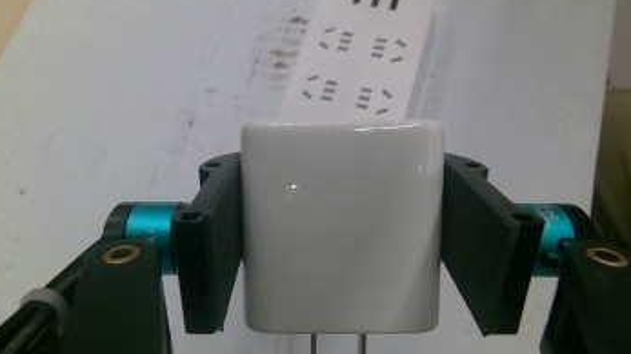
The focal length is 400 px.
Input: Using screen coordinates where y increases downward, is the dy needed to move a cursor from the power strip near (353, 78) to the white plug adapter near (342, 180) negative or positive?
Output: positive
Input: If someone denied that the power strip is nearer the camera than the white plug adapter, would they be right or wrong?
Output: right
